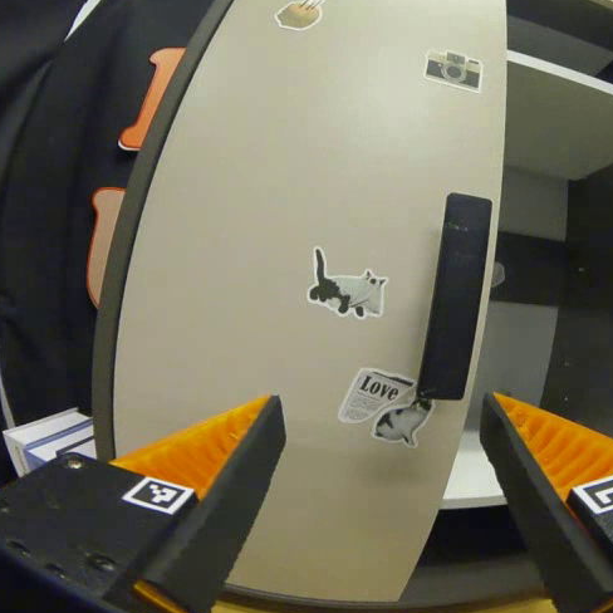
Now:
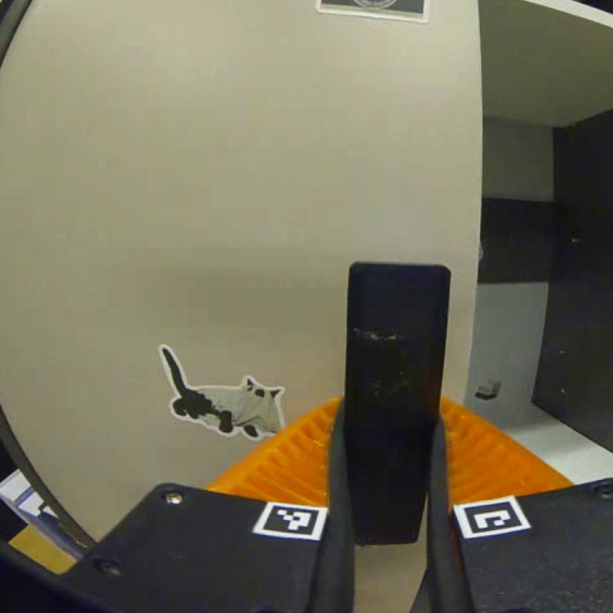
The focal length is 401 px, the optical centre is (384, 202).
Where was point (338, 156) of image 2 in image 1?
[438, 155]
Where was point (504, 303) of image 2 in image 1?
[518, 322]
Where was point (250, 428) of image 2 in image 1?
[360, 318]
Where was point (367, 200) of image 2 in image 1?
[452, 180]
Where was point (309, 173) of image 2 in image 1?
[421, 163]
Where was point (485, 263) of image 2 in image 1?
[503, 283]
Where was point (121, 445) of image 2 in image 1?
[246, 336]
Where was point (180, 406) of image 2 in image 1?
[313, 299]
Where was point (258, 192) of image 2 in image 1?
[392, 169]
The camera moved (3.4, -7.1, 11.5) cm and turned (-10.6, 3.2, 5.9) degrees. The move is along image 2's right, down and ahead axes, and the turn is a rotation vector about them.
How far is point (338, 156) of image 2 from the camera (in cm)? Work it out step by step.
Match in image 1: (438, 155)
Lens distortion: too large to triangulate
Estimated depth ≈ 15.9 cm
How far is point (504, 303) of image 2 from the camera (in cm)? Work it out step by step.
Match in image 1: (518, 322)
Lens distortion: too large to triangulate
Estimated depth ≈ 48.9 cm
